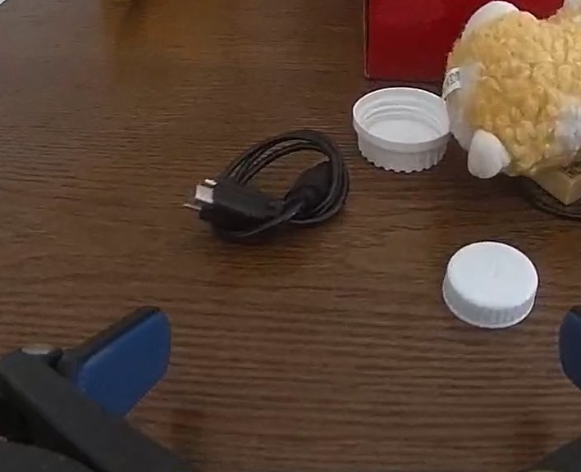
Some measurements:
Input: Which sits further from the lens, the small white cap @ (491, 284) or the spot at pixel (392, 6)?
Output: Between the spot at pixel (392, 6) and the small white cap @ (491, 284), the greater distance from the camera belongs to the spot at pixel (392, 6).
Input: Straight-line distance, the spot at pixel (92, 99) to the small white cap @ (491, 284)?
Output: Measured point to point, the spot at pixel (92, 99) and the small white cap @ (491, 284) are 21.5 cm apart.
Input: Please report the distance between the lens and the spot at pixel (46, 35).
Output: The spot at pixel (46, 35) lies at roughly 35.7 cm from the camera.
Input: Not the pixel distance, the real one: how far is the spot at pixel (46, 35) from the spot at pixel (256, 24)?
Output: The 3D distance between the spot at pixel (46, 35) and the spot at pixel (256, 24) comes to 13.8 cm.
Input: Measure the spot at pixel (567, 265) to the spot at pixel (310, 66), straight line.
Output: The direct distance between the spot at pixel (567, 265) and the spot at pixel (310, 66) works out to 17.0 cm.
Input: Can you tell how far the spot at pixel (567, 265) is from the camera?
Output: The spot at pixel (567, 265) appears at a camera distance of 19.8 cm.
